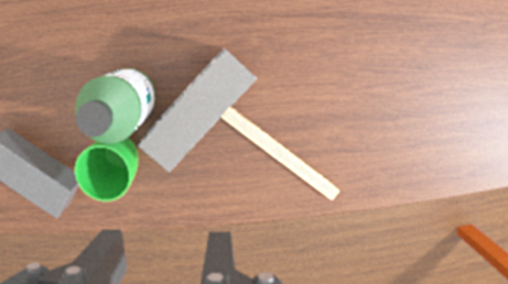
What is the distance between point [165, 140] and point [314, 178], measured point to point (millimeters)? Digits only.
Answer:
196
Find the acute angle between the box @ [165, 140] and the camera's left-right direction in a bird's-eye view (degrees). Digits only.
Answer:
46
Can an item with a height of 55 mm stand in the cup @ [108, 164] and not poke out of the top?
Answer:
yes
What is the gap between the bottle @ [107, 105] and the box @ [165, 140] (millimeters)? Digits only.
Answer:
13
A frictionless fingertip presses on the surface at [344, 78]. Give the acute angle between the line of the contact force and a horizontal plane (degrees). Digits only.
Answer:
90
